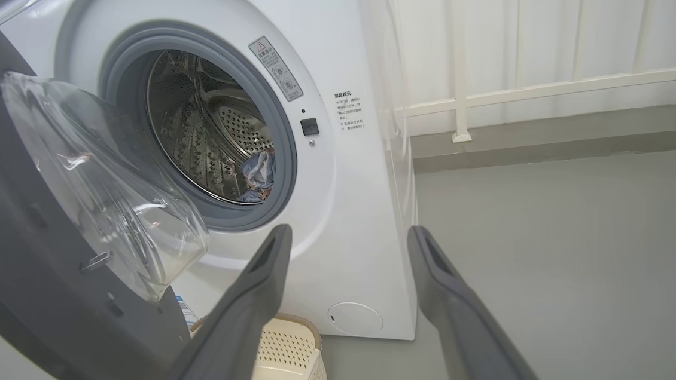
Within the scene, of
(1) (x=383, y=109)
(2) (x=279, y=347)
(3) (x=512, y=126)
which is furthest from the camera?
(3) (x=512, y=126)

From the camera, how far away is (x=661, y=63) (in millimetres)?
907

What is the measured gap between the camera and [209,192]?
606 millimetres

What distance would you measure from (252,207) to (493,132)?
3.308 feet

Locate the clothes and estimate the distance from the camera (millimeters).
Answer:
(257, 175), 612 millimeters

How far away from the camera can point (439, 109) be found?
1.095m

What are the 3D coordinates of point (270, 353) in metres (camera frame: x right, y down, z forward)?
(-0.134, 0.324, 0.581)

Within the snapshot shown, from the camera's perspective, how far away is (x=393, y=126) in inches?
18.08

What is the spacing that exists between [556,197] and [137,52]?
1.057 meters

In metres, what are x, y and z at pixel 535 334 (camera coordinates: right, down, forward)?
(0.362, 0.267, 0.527)

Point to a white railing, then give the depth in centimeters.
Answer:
(557, 85), 97.1 centimeters

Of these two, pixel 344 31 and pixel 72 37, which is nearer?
pixel 344 31

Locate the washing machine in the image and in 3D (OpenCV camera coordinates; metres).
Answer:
(348, 210), at (0.015, 0.031, 0.437)

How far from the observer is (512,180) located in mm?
981

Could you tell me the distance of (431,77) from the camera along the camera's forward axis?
1066mm

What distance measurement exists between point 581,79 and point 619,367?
948 mm

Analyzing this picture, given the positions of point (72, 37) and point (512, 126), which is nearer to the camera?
point (72, 37)

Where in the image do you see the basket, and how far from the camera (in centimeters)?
(284, 344), 55.5 centimeters

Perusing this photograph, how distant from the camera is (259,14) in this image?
0.332 metres

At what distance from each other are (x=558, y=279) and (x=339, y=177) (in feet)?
1.828

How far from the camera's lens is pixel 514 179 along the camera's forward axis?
983 millimetres
